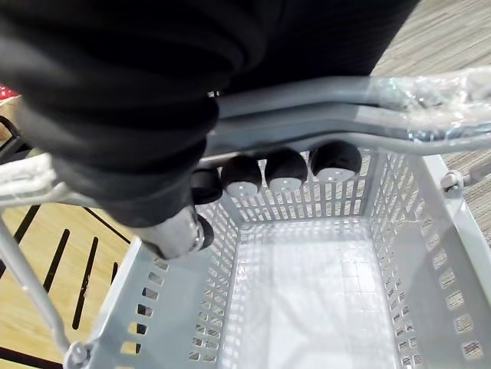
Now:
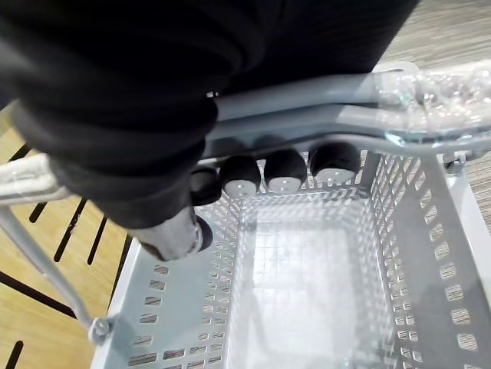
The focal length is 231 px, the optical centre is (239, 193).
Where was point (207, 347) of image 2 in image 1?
out of view
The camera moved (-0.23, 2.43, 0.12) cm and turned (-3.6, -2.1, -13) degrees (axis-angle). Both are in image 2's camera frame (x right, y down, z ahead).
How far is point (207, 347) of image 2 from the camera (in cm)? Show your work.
Match in image 1: out of view, so can't triangulate
Estimated depth ≈ 28.6 cm
